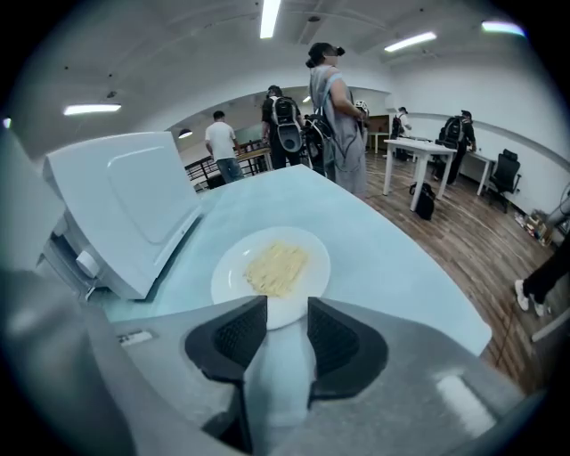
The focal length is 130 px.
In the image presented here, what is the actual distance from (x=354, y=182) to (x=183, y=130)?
19.500 feet

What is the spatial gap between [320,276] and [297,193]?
27.0 cm

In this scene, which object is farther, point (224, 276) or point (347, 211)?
point (347, 211)

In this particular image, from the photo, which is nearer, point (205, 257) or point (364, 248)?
point (364, 248)

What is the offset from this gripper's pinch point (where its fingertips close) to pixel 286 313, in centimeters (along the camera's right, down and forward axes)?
(0.7, 3.1, 1.7)

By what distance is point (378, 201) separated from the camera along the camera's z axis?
5.262ft

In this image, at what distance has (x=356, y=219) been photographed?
229mm

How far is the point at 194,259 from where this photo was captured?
23.1cm

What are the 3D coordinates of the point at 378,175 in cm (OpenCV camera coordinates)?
(189.7, -114.1, 234.0)

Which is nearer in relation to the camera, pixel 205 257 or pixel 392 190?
pixel 205 257

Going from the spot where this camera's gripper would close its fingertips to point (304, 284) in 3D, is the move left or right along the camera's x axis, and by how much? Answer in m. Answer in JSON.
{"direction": "right", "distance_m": 0.028}

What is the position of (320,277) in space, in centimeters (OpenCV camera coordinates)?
(3.9, 5.4, 14.7)

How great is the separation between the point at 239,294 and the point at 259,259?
56 mm

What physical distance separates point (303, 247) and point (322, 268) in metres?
0.04

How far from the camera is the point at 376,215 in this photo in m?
0.23

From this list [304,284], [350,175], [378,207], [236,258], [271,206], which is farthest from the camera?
[378,207]

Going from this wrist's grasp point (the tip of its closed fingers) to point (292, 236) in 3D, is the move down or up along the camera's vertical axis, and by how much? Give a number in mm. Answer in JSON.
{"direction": "up", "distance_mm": 43}

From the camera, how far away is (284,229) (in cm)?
22.1

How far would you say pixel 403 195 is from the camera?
1609 mm

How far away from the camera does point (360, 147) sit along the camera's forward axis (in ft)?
3.00

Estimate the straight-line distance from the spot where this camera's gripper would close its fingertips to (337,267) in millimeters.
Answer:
93

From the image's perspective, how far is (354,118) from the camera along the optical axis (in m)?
0.81

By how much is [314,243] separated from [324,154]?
1.05 meters

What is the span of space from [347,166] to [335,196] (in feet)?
2.94

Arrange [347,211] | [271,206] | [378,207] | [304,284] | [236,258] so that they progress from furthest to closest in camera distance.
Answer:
[378,207]
[271,206]
[347,211]
[236,258]
[304,284]

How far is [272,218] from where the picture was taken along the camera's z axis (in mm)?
288

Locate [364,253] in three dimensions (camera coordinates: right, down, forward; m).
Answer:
(0.109, 0.032, 0.170)
